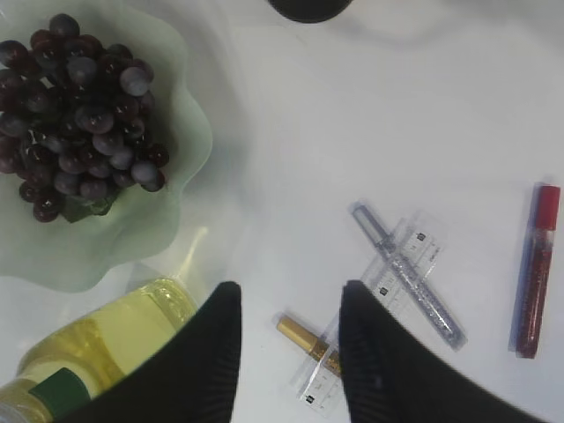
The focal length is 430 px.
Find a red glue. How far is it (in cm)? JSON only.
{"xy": [534, 270], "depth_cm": 32.3}
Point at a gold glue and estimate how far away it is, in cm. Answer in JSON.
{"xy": [308, 339], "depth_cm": 33.8}
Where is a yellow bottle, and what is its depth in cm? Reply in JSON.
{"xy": [106, 339], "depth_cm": 23.6}
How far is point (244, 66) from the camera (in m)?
0.35
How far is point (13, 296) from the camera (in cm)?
36.9
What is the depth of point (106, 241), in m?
0.34
